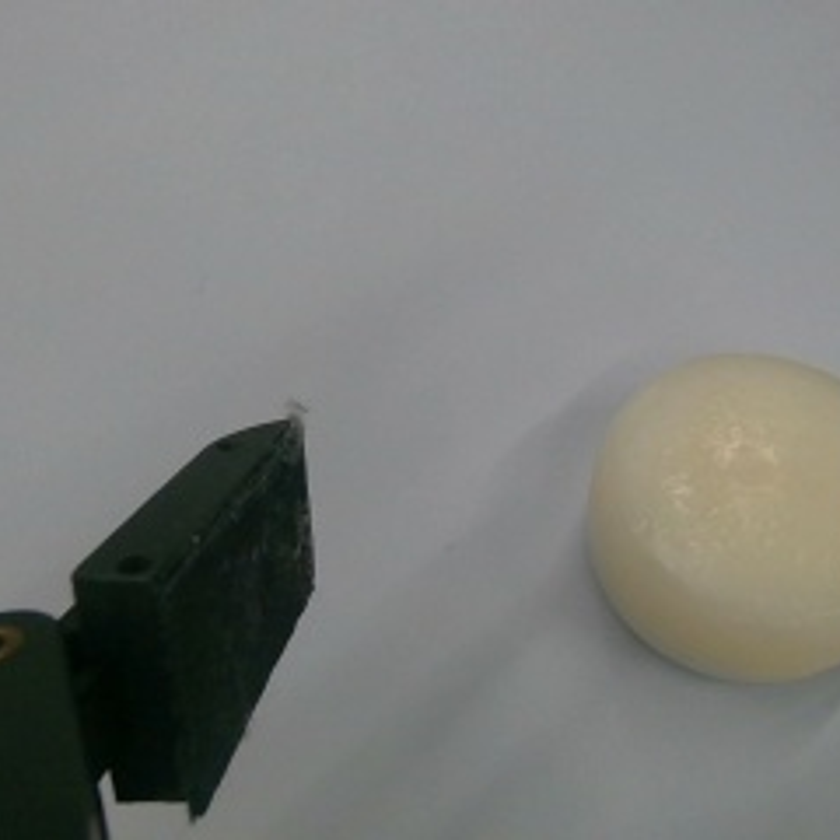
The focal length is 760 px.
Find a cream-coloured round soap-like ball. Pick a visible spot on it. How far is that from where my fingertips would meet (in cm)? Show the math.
Where the fingertips would meet: at (572, 470), depth ≈ 11.4 cm
Cream-coloured round soap-like ball: at (733, 467), depth ≈ 14.5 cm
Forward = object depth − fingertip depth = 14.5 − 11.4 = 3.1 cm
Right of the fingertips ≈ 3.3 cm
Down from the fingertips ≈ 0.1 cm
Straight-line distance = √(forward² + right² + down²) = √(3.1² + 3.3² + 0.1²) = 4.5 cm
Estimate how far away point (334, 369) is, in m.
0.202
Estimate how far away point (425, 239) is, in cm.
22.9
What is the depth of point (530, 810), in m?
0.145
